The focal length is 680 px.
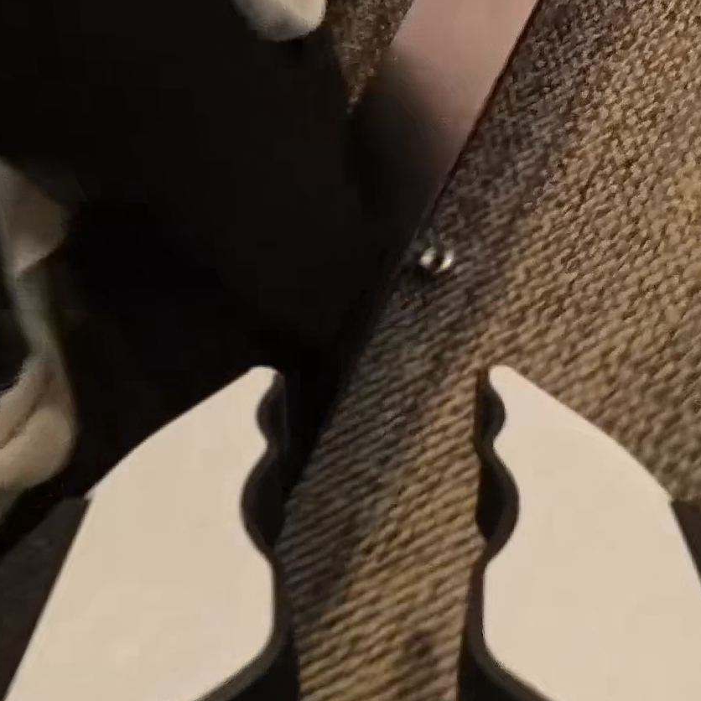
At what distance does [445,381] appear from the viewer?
13.58 inches

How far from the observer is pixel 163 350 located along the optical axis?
275mm

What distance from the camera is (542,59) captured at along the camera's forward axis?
0.407 meters

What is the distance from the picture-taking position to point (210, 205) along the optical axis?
0.822 ft

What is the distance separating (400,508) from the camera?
0.326 meters

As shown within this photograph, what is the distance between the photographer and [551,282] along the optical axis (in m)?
0.346

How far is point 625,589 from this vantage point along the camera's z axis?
0.244ft
